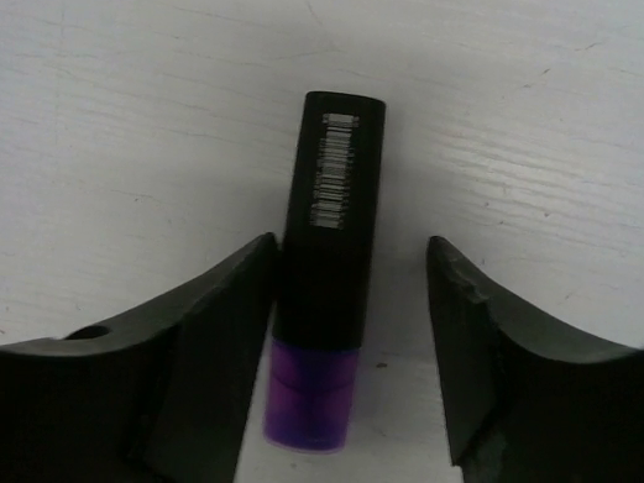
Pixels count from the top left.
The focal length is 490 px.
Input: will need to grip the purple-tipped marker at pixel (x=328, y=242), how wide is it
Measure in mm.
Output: 24 mm wide.
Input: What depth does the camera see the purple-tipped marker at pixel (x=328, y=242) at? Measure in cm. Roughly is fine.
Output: It's roughly 14 cm from the lens.
